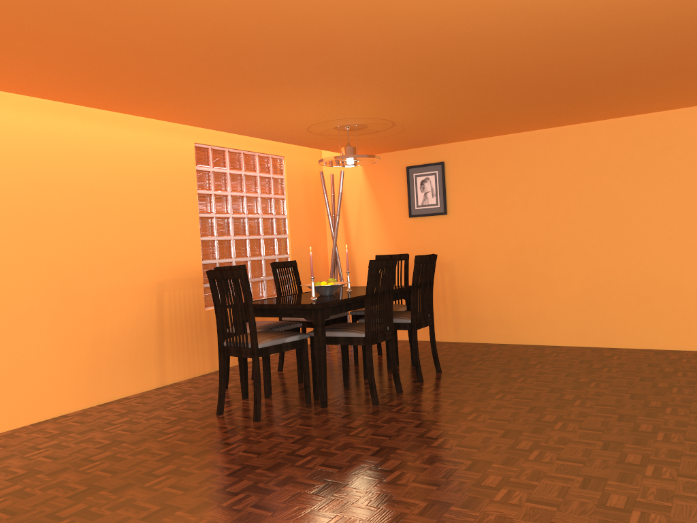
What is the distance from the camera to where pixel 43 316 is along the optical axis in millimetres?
3436

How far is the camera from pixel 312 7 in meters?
2.09

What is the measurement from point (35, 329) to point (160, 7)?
2173mm

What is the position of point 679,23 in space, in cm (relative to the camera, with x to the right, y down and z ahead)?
(136, -97, 247)

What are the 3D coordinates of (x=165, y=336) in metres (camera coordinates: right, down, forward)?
(-1.27, 0.51, 4.17)

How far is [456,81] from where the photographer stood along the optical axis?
3.17m

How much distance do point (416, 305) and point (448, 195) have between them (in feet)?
5.45

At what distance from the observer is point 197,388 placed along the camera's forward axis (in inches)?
158

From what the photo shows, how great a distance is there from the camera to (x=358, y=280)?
18.8 ft

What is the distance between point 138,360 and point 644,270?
11.9ft

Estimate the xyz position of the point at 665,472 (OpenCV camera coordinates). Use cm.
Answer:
(114, 76, 218)

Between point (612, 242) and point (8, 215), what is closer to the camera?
point (8, 215)

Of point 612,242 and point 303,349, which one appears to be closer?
point 303,349

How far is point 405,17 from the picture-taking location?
2.23 m

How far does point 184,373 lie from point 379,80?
98.4 inches

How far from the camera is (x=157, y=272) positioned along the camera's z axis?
4.13m

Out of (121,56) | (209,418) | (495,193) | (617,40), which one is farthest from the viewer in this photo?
(495,193)

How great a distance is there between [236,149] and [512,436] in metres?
3.21

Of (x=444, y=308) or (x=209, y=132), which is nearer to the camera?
(x=209, y=132)

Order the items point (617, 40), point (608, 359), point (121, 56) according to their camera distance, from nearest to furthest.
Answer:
point (121, 56)
point (617, 40)
point (608, 359)

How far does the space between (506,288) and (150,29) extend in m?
3.60

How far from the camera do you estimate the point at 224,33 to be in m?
2.29

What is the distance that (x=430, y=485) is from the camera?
7.19 ft
